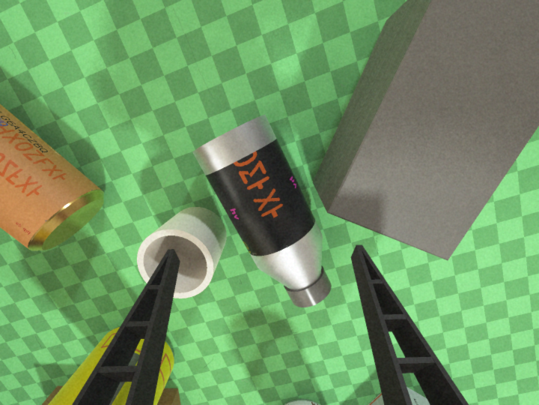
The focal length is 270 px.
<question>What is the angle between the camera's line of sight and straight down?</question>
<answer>about 17°</answer>
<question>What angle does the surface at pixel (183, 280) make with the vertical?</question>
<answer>about 1°</answer>
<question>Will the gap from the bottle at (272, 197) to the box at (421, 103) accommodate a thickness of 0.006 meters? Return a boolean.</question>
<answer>true</answer>
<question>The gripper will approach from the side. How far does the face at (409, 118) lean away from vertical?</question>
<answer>about 90°</answer>
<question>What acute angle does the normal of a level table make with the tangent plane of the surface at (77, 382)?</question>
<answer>about 0°</answer>
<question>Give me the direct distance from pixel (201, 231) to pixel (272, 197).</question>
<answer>about 0.051 meters</answer>
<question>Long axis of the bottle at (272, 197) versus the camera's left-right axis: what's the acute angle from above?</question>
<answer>about 64°</answer>
